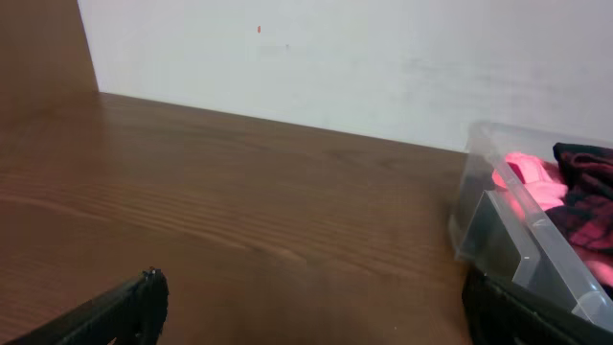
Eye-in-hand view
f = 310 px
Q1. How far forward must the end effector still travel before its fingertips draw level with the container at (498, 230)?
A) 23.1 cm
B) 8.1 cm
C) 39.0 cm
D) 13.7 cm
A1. D) 13.7 cm

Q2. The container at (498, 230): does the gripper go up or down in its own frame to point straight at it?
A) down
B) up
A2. A) down

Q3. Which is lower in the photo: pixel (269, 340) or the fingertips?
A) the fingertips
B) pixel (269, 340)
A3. B) pixel (269, 340)

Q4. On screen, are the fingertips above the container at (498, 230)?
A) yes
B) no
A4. B) no

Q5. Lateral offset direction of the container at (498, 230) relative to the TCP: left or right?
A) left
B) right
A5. B) right

